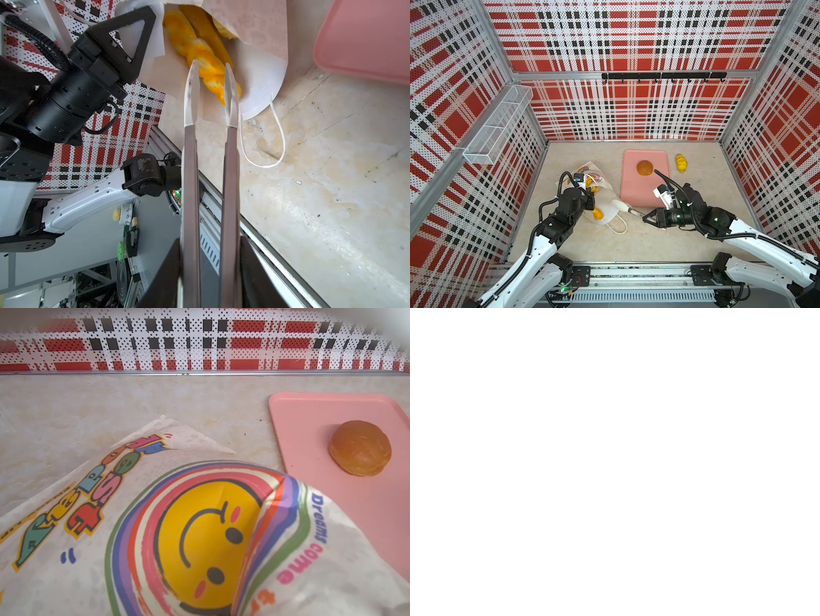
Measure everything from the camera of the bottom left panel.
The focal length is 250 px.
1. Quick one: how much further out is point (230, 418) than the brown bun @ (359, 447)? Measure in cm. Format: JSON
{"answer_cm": 10.3}
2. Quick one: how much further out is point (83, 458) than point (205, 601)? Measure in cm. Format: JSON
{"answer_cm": 29.2}
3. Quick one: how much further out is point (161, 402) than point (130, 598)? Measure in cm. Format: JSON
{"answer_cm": 36.2}
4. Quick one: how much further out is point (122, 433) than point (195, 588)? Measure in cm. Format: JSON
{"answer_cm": 32.2}
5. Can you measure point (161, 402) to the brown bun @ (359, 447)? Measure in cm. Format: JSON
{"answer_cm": 34.3}
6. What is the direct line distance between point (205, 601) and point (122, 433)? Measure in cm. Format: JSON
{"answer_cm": 36.6}
